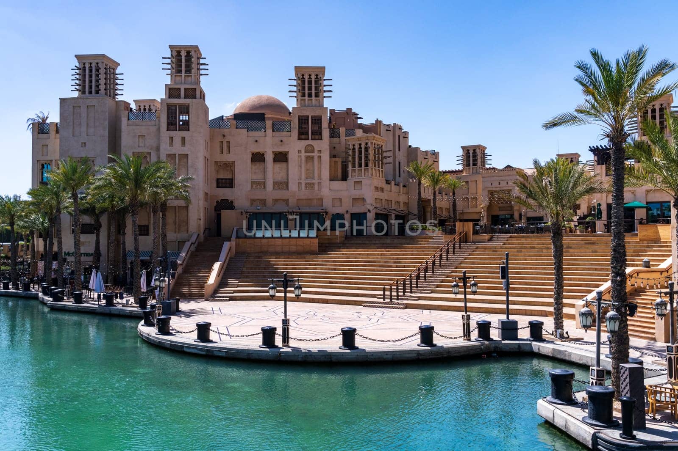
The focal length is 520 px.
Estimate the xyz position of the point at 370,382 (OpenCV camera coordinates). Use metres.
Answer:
(0.87, 4.25, 14.05)

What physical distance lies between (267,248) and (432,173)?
17.2 m

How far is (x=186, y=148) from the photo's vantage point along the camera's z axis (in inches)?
1624

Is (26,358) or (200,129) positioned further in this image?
(200,129)

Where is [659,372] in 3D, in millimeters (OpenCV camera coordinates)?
(7868, 3610, 12711)

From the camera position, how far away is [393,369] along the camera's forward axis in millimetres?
15234

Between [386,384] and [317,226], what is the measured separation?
3075 centimetres

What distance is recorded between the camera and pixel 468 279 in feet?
88.9

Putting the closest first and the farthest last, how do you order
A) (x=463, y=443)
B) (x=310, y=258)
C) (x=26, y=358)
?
(x=463, y=443) → (x=26, y=358) → (x=310, y=258)

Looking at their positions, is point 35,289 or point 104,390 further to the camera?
point 35,289

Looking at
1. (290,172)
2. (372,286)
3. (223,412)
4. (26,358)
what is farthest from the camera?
(290,172)

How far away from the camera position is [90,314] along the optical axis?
27.7m

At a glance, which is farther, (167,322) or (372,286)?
(372,286)

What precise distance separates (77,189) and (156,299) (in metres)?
11.3

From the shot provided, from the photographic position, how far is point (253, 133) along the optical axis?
148 ft

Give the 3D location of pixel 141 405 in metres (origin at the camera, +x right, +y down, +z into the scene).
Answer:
(-4.70, 4.30, 12.35)

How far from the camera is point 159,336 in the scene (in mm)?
18672

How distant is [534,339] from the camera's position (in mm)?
16938

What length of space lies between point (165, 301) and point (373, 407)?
584 inches

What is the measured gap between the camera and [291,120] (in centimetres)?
4556

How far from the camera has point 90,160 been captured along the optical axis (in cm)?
4197

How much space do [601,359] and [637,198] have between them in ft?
101

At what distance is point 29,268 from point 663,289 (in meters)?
51.1
